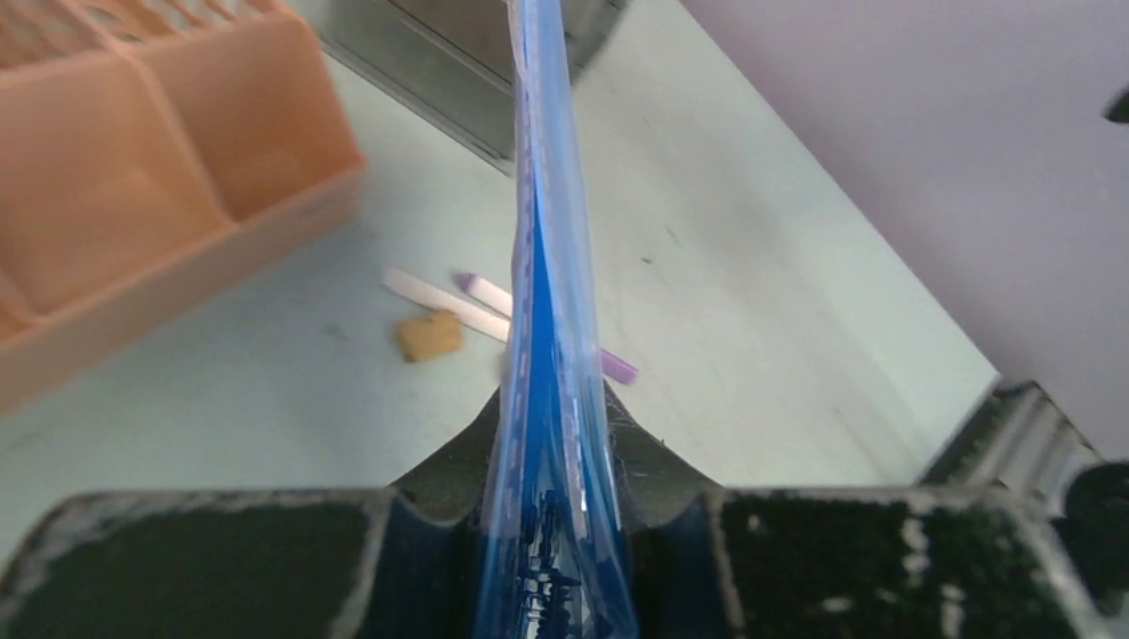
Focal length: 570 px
Q1. how wide would u say the small brown block at x=429, y=333 is
A1. 0.02 m.

Q2. From the image, estimate how long the small brown block at x=429, y=333 really is.
A2. 0.03 m.

